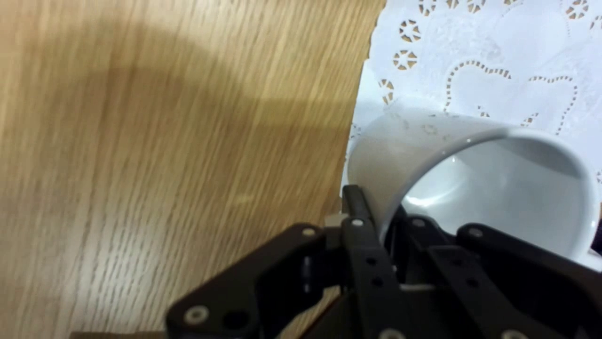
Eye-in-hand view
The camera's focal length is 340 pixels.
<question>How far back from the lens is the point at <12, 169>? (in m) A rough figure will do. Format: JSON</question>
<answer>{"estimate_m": 0.17}</answer>
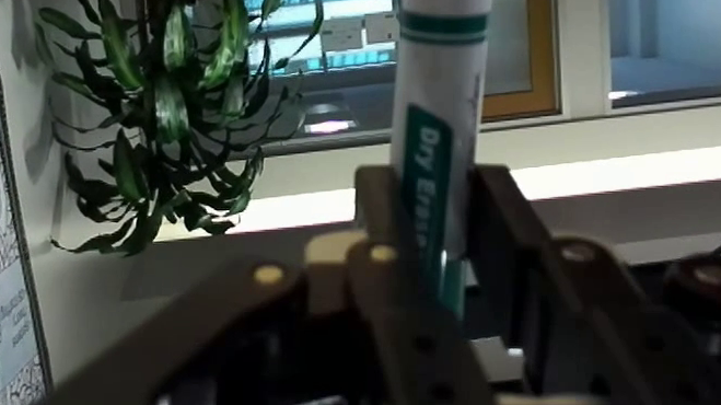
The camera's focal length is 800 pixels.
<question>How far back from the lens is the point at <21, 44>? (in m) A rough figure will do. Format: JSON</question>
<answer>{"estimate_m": 2.28}</answer>
